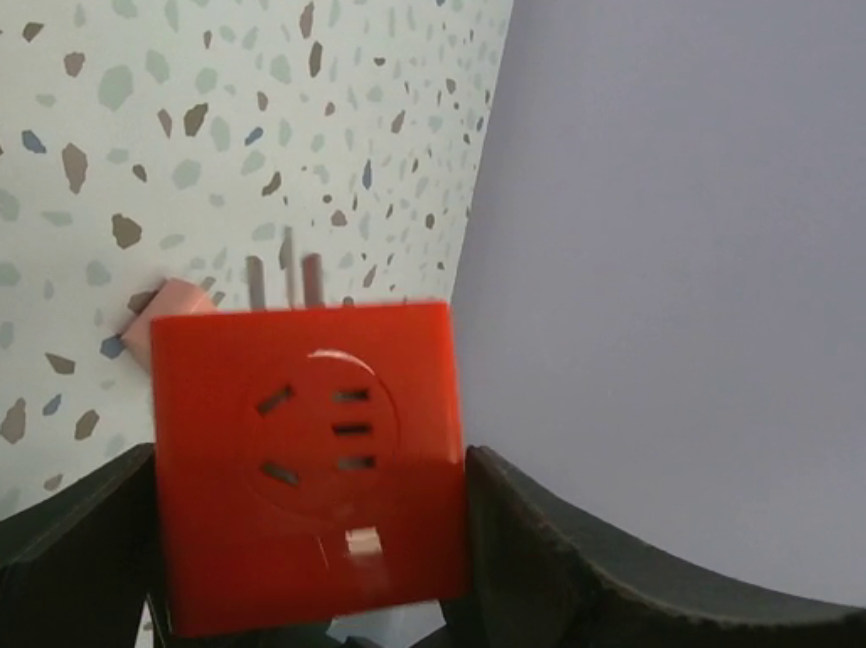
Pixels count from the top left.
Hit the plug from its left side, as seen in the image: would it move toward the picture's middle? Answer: yes
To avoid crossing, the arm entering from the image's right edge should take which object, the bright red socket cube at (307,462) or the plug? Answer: the bright red socket cube
